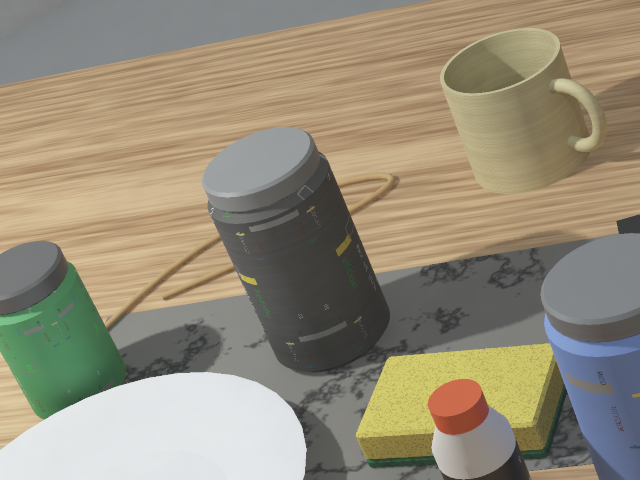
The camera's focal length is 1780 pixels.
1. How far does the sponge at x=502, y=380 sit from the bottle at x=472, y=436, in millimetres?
119
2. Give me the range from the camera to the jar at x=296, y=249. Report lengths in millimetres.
1114
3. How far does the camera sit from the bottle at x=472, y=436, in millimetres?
937
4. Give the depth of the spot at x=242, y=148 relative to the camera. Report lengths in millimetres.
1145
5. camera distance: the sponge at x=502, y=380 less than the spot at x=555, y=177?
Yes
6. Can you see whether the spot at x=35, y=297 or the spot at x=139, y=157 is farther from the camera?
spot at x=139, y=157
